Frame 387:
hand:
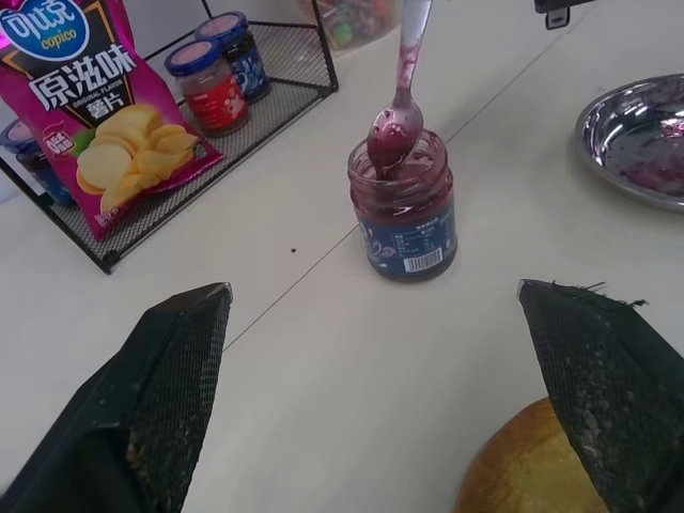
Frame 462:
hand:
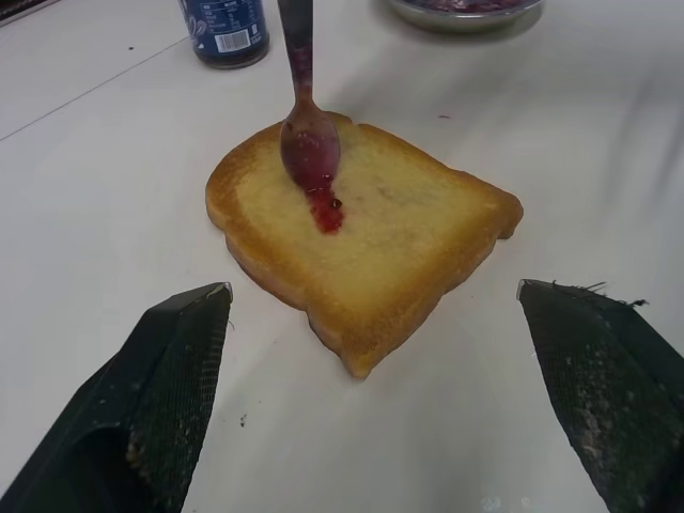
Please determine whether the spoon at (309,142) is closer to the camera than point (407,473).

no

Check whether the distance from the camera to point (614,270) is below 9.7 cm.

no

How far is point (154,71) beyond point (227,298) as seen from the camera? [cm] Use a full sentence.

The depth of point (154,71) exceeds that of point (227,298) by 21.8 cm.

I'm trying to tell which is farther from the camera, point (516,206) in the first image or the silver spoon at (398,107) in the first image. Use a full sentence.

Comparing the silver spoon at (398,107) in the first image and point (516,206) in the first image, the more distant object is point (516,206) in the first image.

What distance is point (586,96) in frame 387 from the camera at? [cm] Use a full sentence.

The range from the camera to point (586,96) in frame 387 is 35.0 cm.

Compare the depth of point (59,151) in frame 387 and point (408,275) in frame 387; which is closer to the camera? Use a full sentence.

Out of point (59,151) in frame 387 and point (408,275) in frame 387, closest to the camera is point (408,275) in frame 387.

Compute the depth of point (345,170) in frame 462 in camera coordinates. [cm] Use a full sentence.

The z-distance from the camera to point (345,170) in frame 462 is 21.4 cm.

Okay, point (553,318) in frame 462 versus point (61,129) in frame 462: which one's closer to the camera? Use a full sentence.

Between point (61,129) in frame 462 and point (553,318) in frame 462, the nearer to the camera turns out to be point (553,318) in frame 462.

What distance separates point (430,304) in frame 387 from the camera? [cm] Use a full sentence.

The distance between the lens and point (430,304) in frame 387 is 25.4 cm.

